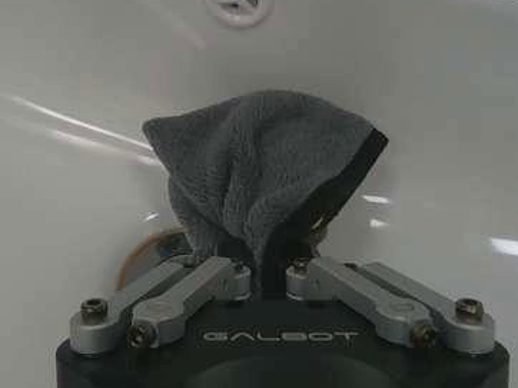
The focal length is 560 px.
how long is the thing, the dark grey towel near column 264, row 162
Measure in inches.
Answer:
about 3 in
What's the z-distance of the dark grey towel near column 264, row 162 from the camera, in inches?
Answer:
about 8 in
